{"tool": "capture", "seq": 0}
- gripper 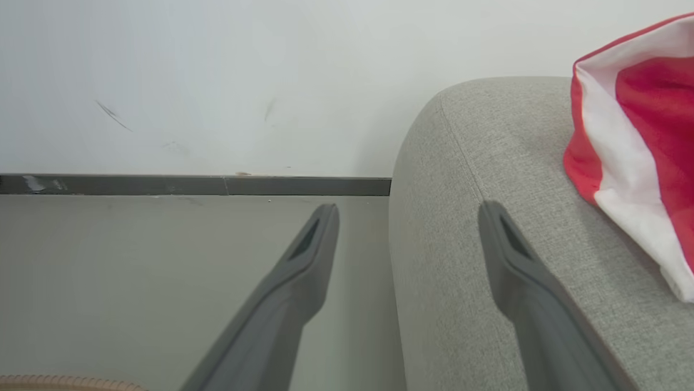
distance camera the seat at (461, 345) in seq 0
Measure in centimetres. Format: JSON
{"estimate_cm": 21.6}
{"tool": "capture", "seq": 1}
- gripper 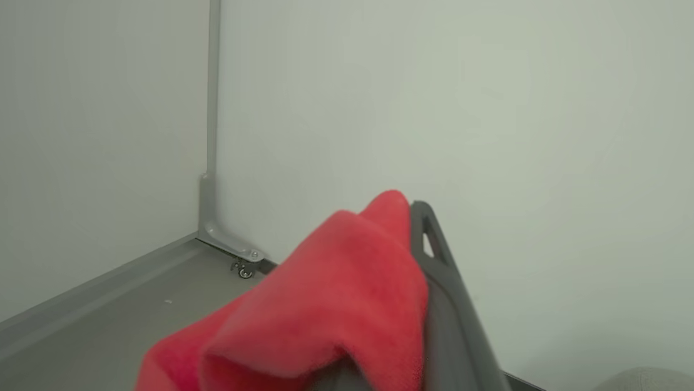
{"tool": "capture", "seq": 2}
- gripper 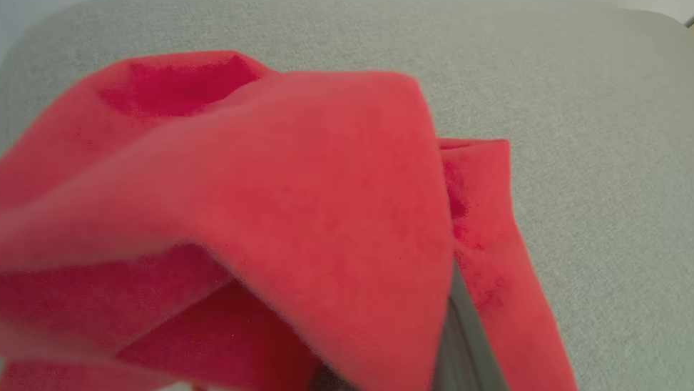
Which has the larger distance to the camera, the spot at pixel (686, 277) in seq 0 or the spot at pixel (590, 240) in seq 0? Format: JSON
{"estimate": "spot at pixel (590, 240) in seq 0"}
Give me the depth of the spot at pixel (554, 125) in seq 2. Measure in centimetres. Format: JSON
{"estimate_cm": 27.6}
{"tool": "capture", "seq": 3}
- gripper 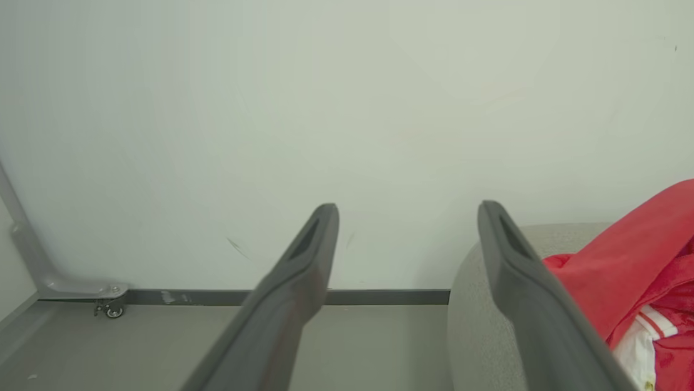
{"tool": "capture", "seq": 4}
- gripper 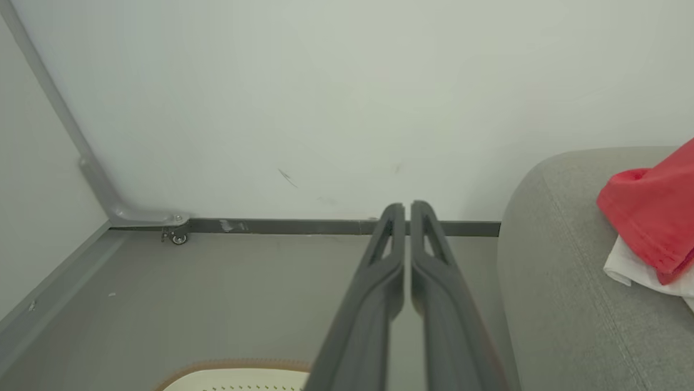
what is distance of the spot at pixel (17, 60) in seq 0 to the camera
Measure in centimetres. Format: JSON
{"estimate_cm": 63.6}
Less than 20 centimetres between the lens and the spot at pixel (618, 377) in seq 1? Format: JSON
{"estimate": false}
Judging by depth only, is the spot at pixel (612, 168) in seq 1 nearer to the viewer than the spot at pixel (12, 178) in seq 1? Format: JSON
{"estimate": true}
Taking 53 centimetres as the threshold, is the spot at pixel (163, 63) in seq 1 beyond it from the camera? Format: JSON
{"estimate": true}
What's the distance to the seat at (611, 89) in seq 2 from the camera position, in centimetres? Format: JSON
{"estimate_cm": 32.0}
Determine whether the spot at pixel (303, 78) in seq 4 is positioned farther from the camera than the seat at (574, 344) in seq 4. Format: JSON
{"estimate": true}
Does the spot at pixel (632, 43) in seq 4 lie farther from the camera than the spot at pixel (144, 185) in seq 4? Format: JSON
{"estimate": false}
